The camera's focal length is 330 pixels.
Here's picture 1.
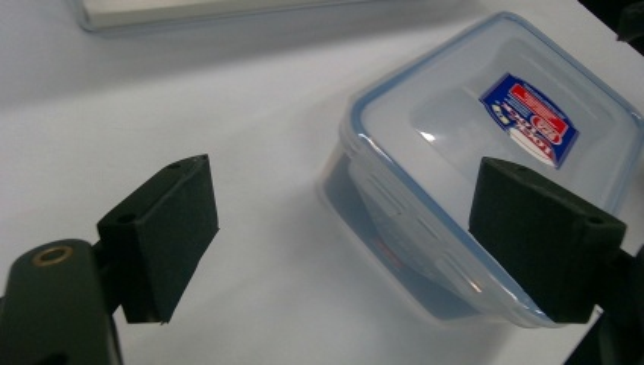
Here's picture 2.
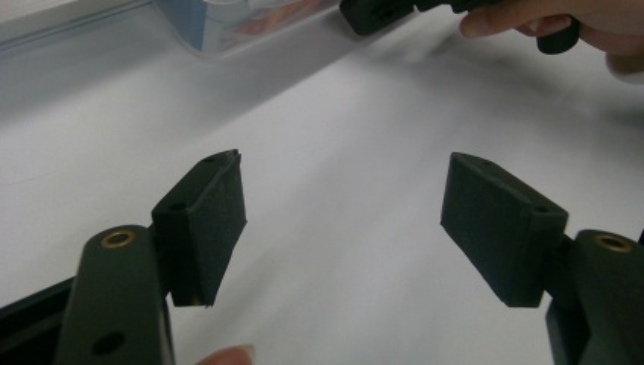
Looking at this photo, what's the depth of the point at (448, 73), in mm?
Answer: 239 millimeters from the camera.
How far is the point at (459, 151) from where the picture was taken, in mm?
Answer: Roughly 205 millimeters.
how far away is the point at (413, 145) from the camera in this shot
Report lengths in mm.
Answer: It's roughly 199 millimeters from the lens.
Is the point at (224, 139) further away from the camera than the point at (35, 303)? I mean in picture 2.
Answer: Yes
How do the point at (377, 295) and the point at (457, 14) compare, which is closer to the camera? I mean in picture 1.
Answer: That's the point at (377, 295).
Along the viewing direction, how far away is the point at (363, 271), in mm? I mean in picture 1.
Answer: Estimated at 182 millimeters.
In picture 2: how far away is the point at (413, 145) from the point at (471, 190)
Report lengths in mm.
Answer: The distance is about 109 millimeters.
